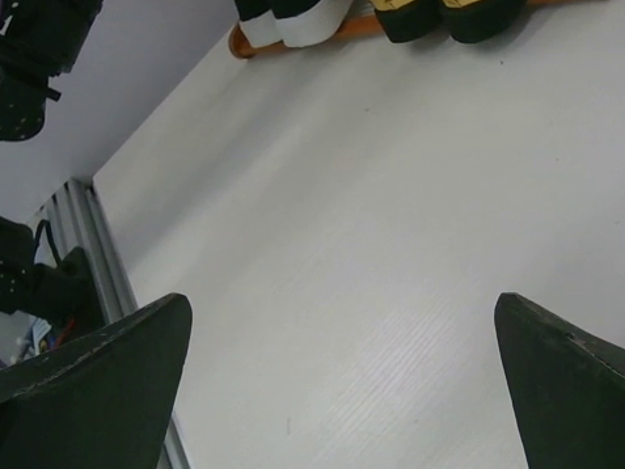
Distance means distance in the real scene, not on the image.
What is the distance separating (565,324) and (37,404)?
10.4cm

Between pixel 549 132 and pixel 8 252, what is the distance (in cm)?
56.9

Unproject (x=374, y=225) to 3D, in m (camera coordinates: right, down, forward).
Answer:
(0.056, -0.008, 0.461)

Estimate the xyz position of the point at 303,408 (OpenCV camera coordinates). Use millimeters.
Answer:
(-7, 140, 415)

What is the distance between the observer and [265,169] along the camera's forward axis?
599 millimetres

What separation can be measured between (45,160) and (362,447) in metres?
0.757

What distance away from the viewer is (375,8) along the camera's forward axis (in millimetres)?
507

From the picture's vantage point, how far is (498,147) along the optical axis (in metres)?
0.421

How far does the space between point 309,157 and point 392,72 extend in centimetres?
12.8

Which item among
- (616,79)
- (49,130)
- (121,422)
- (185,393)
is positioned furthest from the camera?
(49,130)

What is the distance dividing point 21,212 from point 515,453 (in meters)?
0.888

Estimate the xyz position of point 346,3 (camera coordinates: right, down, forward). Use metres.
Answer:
(0.040, -0.270, 0.596)

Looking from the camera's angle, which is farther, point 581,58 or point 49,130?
point 49,130

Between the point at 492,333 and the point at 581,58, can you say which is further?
the point at 581,58

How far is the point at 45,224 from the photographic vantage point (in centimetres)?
87.5

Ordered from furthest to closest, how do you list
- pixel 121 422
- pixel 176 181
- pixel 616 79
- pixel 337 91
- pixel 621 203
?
pixel 176 181, pixel 337 91, pixel 616 79, pixel 621 203, pixel 121 422

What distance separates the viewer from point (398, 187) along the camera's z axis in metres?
0.465

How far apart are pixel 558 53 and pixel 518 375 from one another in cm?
39.5

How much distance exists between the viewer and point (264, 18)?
2.078 feet

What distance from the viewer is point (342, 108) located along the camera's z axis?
57.0 cm

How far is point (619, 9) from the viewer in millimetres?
413

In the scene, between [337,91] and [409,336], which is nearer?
[409,336]

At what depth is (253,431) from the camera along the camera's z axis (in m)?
0.434
